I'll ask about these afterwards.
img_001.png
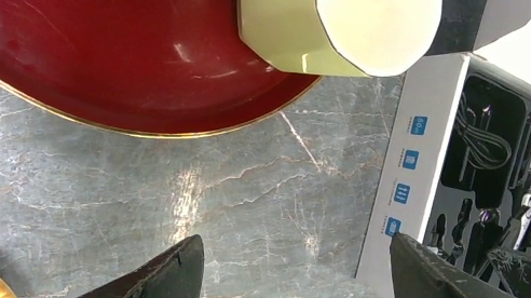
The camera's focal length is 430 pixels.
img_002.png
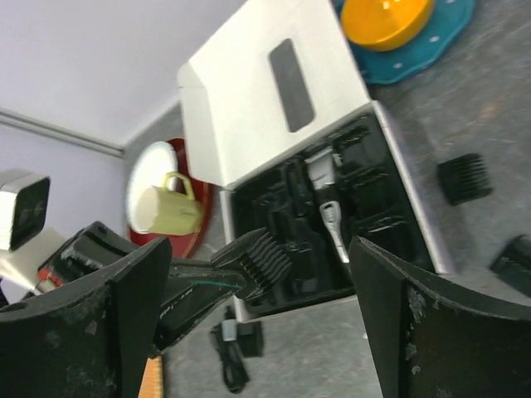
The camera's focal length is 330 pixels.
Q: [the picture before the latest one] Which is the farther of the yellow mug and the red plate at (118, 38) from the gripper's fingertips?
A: red plate
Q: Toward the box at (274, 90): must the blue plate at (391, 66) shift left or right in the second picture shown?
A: left
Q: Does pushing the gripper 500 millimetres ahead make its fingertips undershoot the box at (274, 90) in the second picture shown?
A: No.
